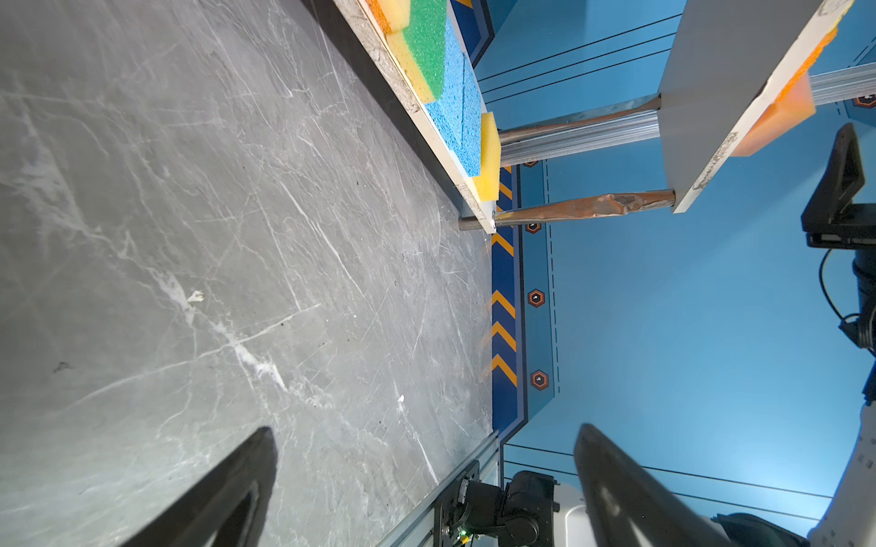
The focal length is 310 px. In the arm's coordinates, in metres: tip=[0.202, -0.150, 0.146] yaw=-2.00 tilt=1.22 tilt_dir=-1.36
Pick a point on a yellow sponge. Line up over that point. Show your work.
Yellow sponge: pixel (491, 147)
Spot straight below the gripper: (163, 396)
Gap right in the image ≈ 0.332 m
Gap up in the image ≈ 0.258 m
Image right, in the arm's axes = (cos(yaw), sin(yaw)) = (cos(-2.00), sin(-2.00)) = (-0.416, -0.909)
Image up, in the arm's axes = (-sin(yaw), cos(yaw)) = (0.909, -0.416)
Move = gap right × image right + gap up × image up = 0.332 × (-0.416, -0.909) + 0.258 × (0.909, -0.416) = (0.096, -0.409) m
Goal = tip + move = (0.202, -0.150) + (0.096, -0.409) = (0.298, -0.559) m
Distance to move = √(0.096² + (-0.409)²) = 0.420 m
Lined up before the move (within 0.02 m)? 0.420 ≥ 0.02, so no
